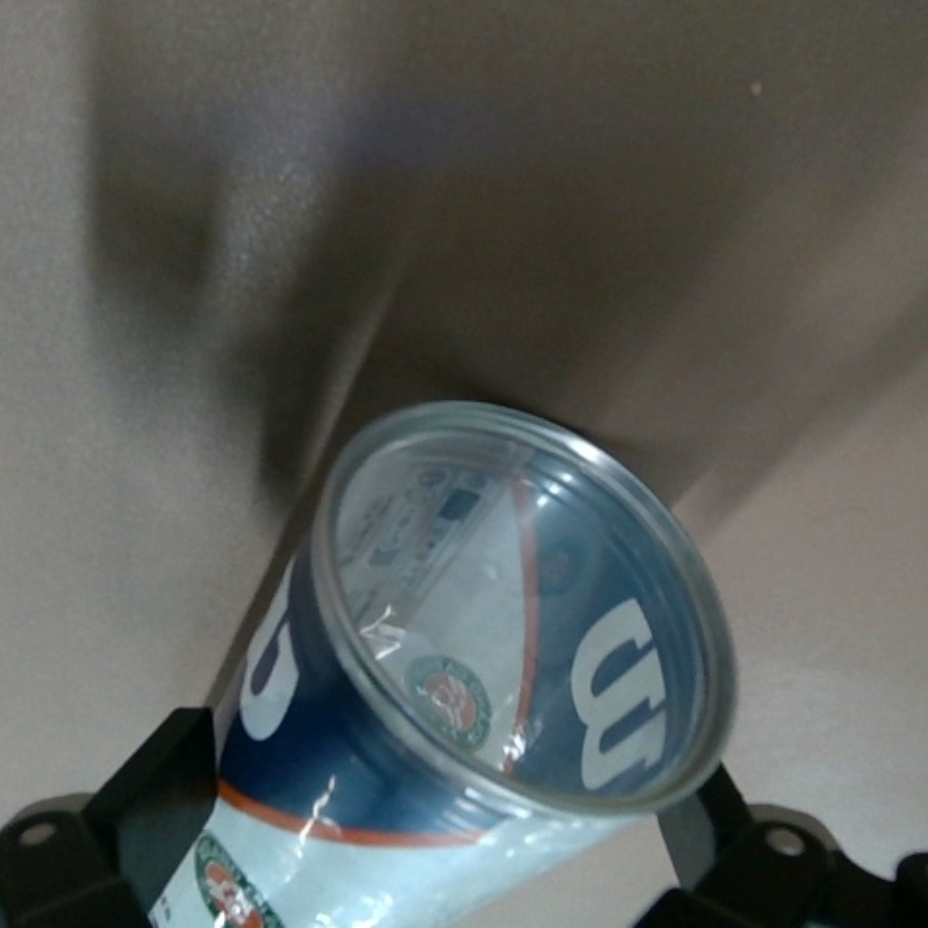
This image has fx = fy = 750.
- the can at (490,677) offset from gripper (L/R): 1.1 centimetres to the right.
